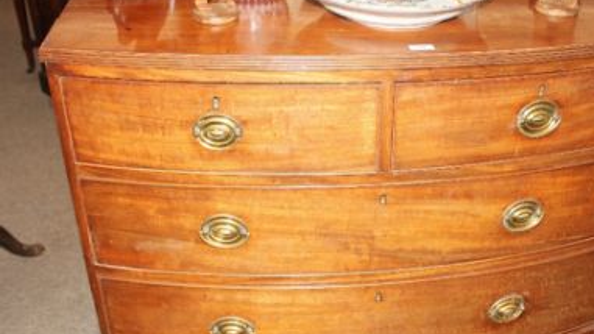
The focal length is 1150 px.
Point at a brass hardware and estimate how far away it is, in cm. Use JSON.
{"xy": [217, 128], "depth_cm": 187.4}
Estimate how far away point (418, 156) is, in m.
1.946
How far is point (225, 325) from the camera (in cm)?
210.4
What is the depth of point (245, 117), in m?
1.873
